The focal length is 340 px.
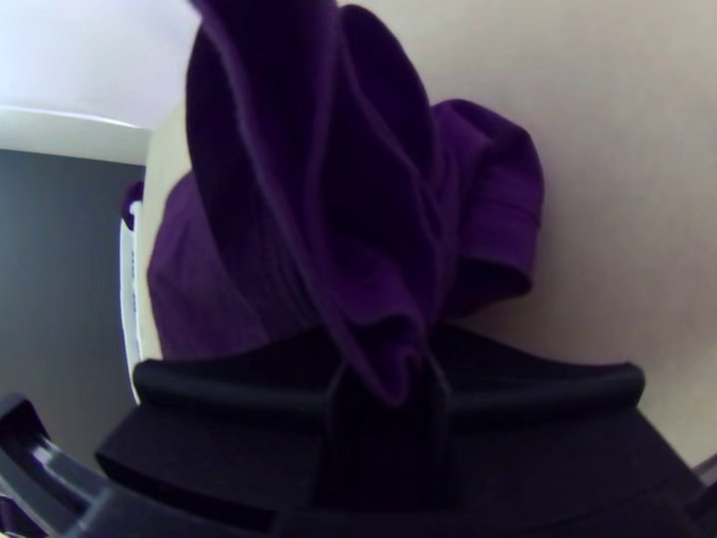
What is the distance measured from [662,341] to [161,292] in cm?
22.4

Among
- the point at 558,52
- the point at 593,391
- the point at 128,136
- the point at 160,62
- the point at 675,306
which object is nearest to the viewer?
the point at 593,391

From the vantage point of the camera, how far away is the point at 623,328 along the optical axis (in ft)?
0.29

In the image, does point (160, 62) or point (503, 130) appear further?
point (160, 62)

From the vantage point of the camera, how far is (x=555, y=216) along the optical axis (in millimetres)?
104

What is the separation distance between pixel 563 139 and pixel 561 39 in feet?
0.14

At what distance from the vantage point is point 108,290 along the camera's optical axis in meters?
1.22

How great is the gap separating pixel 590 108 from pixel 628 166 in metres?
0.03

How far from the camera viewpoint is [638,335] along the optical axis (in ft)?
0.28

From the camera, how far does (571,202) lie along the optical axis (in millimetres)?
100

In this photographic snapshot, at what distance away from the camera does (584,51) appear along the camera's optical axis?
0.09 metres

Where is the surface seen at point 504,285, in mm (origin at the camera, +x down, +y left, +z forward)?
(6, -44, 98)

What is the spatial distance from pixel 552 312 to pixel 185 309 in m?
0.16

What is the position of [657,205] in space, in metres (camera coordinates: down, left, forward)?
(-0.017, -0.097, 0.078)

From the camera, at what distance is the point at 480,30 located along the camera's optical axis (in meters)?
0.12

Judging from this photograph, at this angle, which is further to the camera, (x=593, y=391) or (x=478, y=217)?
(x=478, y=217)

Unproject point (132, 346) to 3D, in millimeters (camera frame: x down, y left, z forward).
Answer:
(254, 690, 863)

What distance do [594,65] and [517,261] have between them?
0.08 meters

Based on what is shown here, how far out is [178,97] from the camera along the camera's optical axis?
2.084ft

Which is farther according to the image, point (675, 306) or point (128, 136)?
point (128, 136)

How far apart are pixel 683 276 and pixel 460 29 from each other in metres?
0.14

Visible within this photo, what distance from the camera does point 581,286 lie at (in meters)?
0.10

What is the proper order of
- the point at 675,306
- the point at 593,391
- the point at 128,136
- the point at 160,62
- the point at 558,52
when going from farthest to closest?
1. the point at 128,136
2. the point at 160,62
3. the point at 558,52
4. the point at 675,306
5. the point at 593,391
